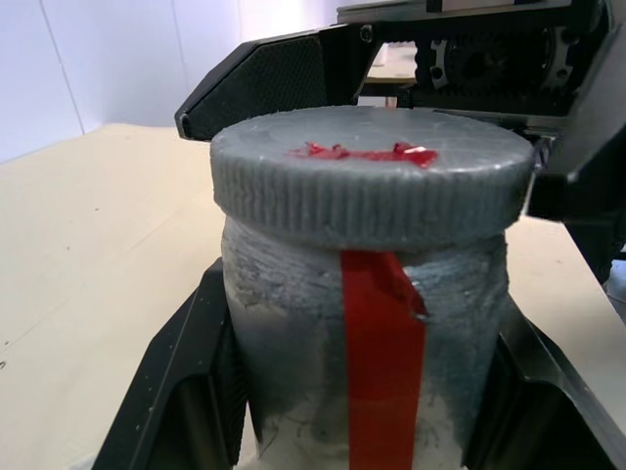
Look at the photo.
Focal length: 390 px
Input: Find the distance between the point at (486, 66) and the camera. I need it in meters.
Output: about 0.105 m
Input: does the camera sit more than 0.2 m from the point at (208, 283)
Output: nope
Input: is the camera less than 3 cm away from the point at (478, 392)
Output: nope
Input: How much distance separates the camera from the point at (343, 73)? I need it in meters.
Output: about 0.106 m
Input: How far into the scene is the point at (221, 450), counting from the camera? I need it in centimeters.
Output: about 6.3 cm
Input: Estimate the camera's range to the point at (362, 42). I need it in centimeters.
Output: about 10.8 cm
